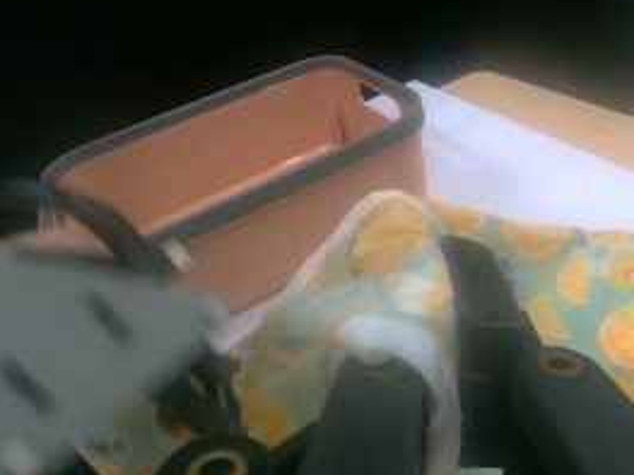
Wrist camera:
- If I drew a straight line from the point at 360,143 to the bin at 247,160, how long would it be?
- ~7.8 inches
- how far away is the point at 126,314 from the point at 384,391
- ~3.5 inches
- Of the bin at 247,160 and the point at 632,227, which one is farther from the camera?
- the bin at 247,160
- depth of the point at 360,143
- ~13.6 inches
